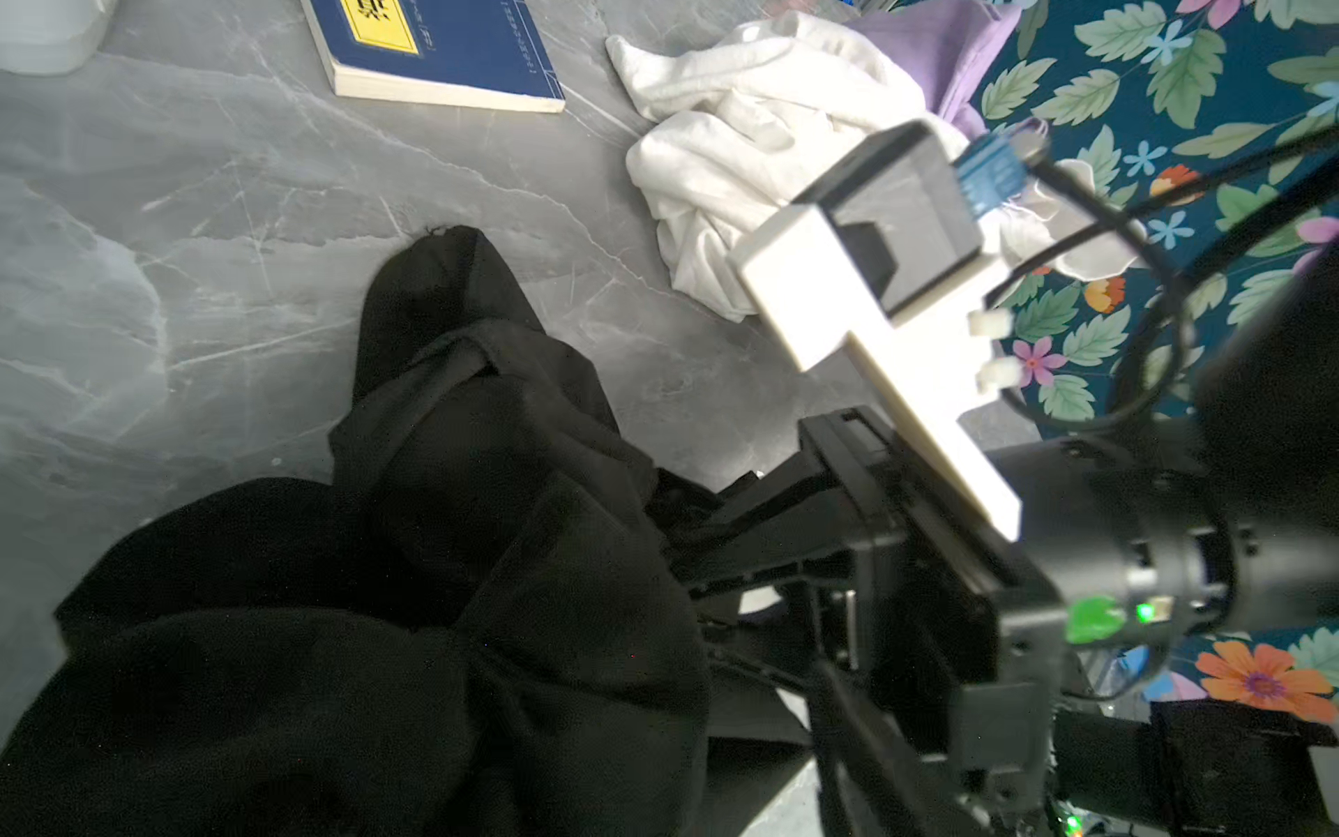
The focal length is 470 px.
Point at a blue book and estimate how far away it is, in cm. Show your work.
Position in the image: (434, 51)
Endpoints: (319, 56), (547, 56)
Apparent span = 547 - 319 = 228 px
Real span ≈ 13.0 cm
Depth = focal length · real span / apparent span = 470 · 13.0 / 228 = 26.8 cm
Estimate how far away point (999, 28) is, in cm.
25.6
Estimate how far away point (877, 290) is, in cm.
10.1
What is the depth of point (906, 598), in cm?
12.2
